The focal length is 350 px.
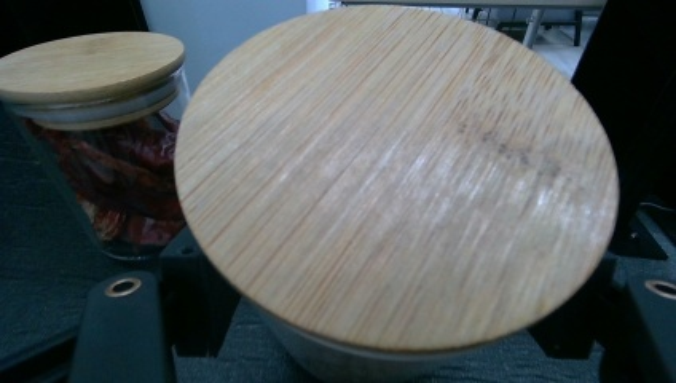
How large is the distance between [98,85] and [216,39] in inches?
67.32

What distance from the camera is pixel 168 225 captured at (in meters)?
0.16

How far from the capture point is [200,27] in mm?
1575

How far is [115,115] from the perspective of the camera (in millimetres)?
129

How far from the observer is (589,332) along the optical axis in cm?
8.3

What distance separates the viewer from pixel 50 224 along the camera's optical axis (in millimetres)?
181

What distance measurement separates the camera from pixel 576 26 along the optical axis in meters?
3.54

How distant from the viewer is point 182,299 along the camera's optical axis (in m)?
0.08

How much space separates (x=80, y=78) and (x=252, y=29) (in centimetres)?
166.5

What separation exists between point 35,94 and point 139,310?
0.319 ft

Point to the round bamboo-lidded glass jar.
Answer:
[396, 174]

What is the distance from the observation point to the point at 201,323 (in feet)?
0.28

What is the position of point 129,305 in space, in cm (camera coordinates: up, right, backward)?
(-2.3, -4.2, -6.9)

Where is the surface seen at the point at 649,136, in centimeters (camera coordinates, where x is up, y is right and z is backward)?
(19.0, 105.5, -116.0)
